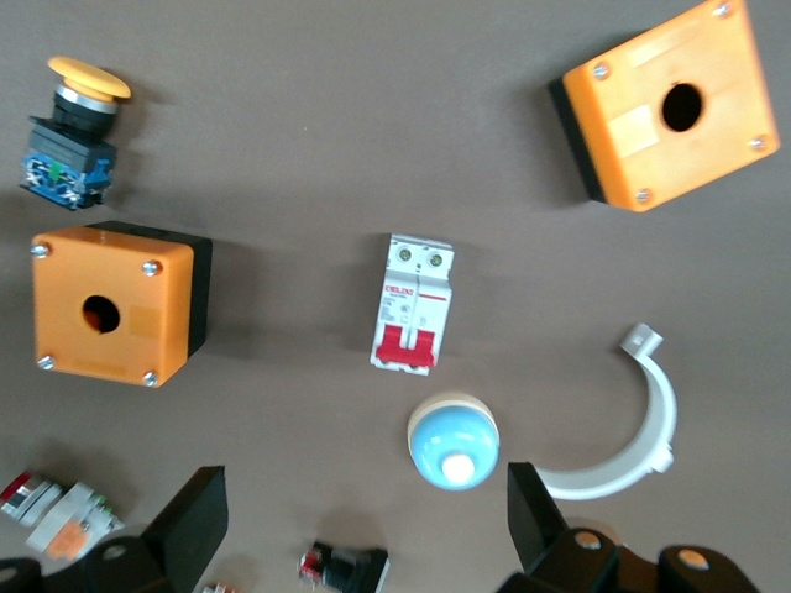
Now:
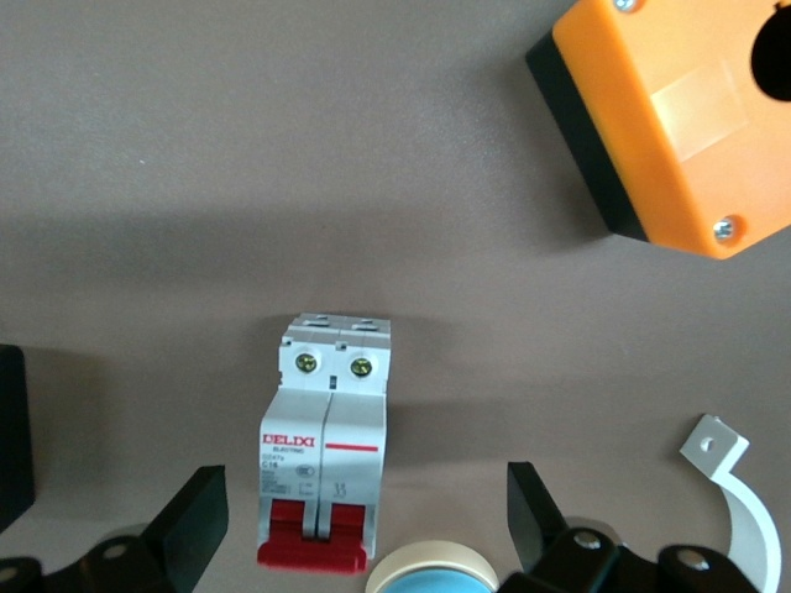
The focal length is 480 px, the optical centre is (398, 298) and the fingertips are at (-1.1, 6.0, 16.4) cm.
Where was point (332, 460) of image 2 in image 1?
[421, 303]
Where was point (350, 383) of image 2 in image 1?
[428, 269]
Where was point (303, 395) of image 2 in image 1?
[402, 273]
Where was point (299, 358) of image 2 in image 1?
[401, 252]
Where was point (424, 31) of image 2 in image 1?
[488, 63]
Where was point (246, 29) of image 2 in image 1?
[379, 53]
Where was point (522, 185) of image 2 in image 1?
[537, 164]
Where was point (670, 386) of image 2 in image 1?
[617, 302]
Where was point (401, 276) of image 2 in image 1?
[457, 215]
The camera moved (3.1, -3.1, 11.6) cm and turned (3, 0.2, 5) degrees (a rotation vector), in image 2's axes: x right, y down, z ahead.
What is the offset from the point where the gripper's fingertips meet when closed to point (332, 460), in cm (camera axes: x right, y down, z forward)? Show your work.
Same point in image 1: (421, 303)
Lens distortion: small
With the camera's turn undone = (421, 303) rotated by (-3, -0.2, -5) degrees = (421, 326)
Parallax in y = 326 - 460 = -134 px
Pixels from centre = 326 - 298 = 28 px
Depth = (focal length * move down - pixels from centre * move ahead) / parallax = (480 * (-3.1) - 28 * 11.6) / (-134) = (-1488 - 324.8) / (-134) = -1812.8 / (-134) = 13.5 cm
Right of the camera = (x - centre x) * depth / focal length = (332 - 398) * 13.5 / 480 = -1.9 cm
Down from the camera = (y - centre y) * depth / focal length = (460 - 298) * 13.5 / 480 = 4.6 cm
From the fingertips = (right, down, depth) - fingertips = (-1.9, 4.6, 13.5) - (-1.1, 6.0, 16.4) = (-0.8, -1.4, -2.9) cm
Is that point where the fingertips would close? maybe
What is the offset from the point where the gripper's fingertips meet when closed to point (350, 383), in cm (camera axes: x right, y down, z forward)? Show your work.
Same point in image 1: (428, 269)
Lens distortion: small
With the camera's turn undone = (428, 269) rotated by (-3, -0.2, -5) degrees = (425, 292)
Parallax in y = 292 - 383 = -91 px
Pixels from centre = 292 - 298 = -6 px
Depth = (focal length * move down - pixels from centre * move ahead) / parallax = (480 * (-3.1) - (-6) * 11.6) / (-91) = (-1488 - (-69.6)) / (-91) = -1418.4 / (-91) = 15.6 cm
Right of the camera = (x - centre x) * depth / focal length = (350 - 398) * 15.6 / 480 = -1.6 cm
Down from the camera = (y - centre y) * depth / focal length = (383 - 298) * 15.6 / 480 = 2.8 cm
From the fingertips = (right, down, depth) - fingertips = (-1.6, 2.8, 15.6) - (-1.1, 6.0, 16.4) = (-0.5, -3.2, -0.8) cm
Is that point where the fingertips would close? no
